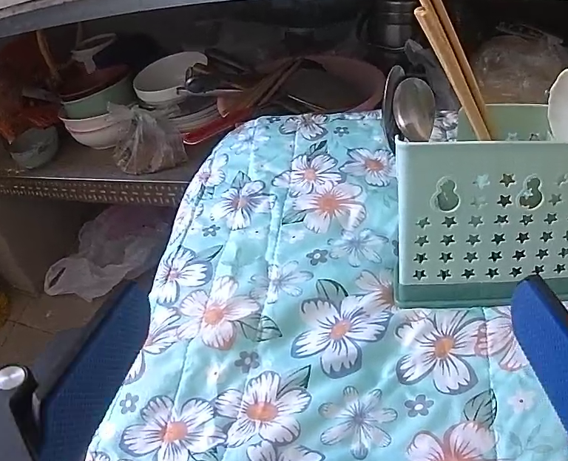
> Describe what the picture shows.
A gripper reaches over a surface covered with a floral cloth, where a utensil holder with spoons and chopsticks stands, with bowls and plates cluttering a shelf behind.
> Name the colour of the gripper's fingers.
Dark blue
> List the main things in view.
Utensil holder, spoons, chopsticks, floral cloth, bowls, plates, plastic bags, gripper fingers
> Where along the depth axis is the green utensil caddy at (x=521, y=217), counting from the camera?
That's 28.3 centimeters.
